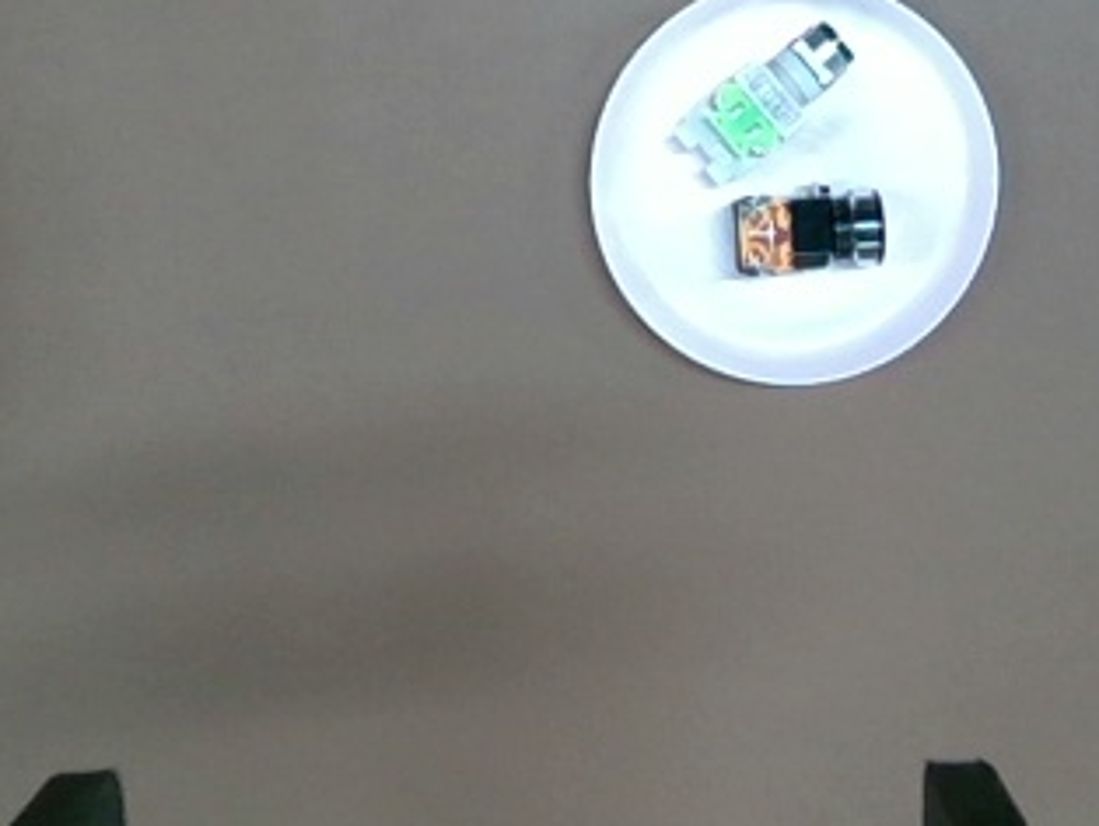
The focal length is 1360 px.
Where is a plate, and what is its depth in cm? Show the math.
Location: (904, 127)
Edges: (593, 180), (995, 180)
Size in the image = 995 - 593 = 402 px
Actual size ~ 18.2 cm
Distance from the camera = focal length * actual size / size in the image = 1360 * 18.2 / 402 = 61.6 cm
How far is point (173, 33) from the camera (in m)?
0.622
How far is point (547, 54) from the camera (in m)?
0.623
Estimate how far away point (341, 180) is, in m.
0.629
